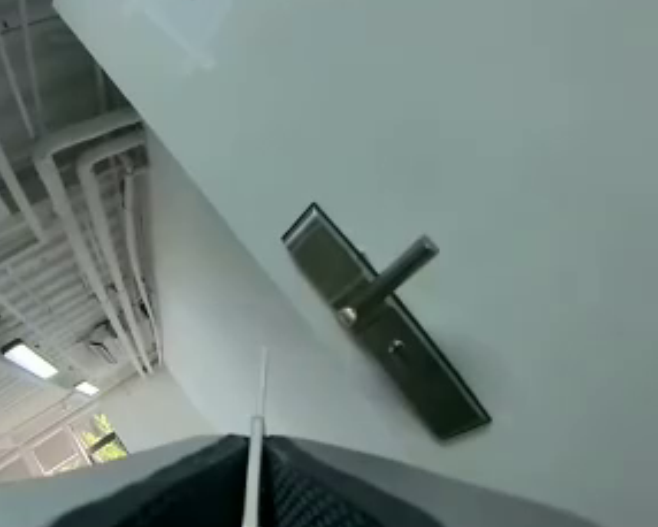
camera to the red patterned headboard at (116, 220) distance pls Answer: There isn't a red patterned headboard in this view.
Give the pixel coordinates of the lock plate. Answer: (392, 327)
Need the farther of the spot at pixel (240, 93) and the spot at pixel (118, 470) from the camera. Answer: the spot at pixel (240, 93)
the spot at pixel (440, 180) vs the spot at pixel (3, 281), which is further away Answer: the spot at pixel (3, 281)
